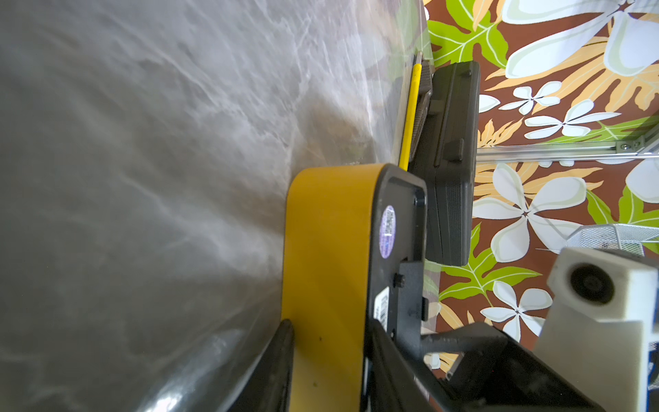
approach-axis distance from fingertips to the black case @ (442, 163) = 17 cm
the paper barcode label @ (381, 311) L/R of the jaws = right
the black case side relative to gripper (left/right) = right
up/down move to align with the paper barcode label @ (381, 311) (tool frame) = up: 1 cm
